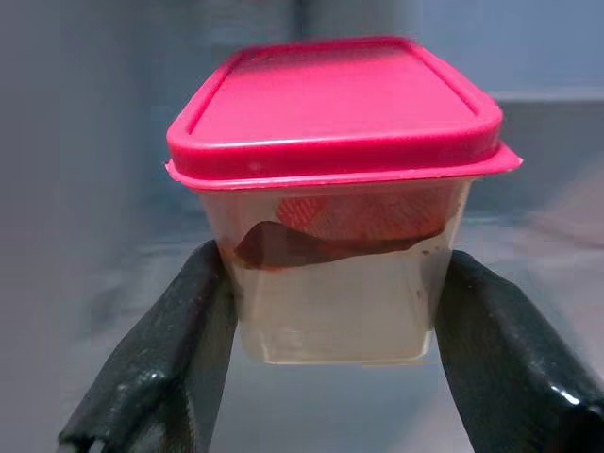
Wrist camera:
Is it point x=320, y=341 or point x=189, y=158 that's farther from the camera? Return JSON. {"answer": "point x=320, y=341"}
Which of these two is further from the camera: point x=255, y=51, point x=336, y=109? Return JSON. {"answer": "point x=255, y=51"}
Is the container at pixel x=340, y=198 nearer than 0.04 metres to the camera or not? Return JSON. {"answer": false}
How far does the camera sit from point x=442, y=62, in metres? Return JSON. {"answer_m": 0.096}
